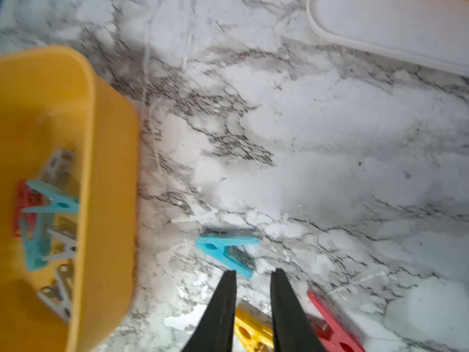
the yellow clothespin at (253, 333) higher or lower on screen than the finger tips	lower
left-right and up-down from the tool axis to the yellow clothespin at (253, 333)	0.1 cm to the left / 8.9 cm down
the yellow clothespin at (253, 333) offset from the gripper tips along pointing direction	2.3 cm
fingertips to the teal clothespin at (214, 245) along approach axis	6.6 cm
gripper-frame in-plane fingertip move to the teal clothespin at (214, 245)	3.6 cm to the left / 4.5 cm down
